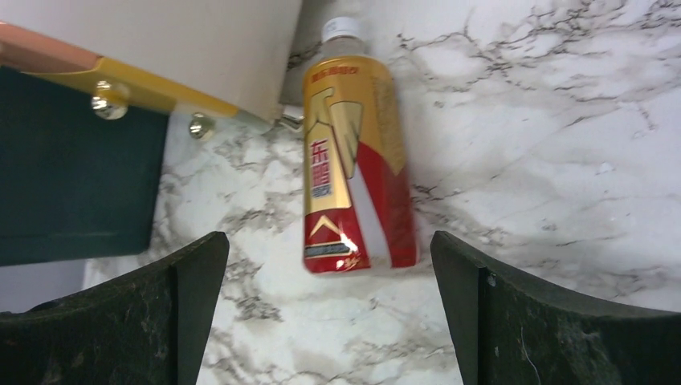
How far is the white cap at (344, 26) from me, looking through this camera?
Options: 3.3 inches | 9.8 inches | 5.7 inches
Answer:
9.8 inches
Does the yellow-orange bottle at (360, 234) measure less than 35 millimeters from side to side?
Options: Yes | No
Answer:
No
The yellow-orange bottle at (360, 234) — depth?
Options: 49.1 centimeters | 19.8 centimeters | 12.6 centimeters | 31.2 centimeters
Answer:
19.8 centimeters
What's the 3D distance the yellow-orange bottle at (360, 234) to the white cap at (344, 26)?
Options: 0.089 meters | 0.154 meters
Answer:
0.154 meters
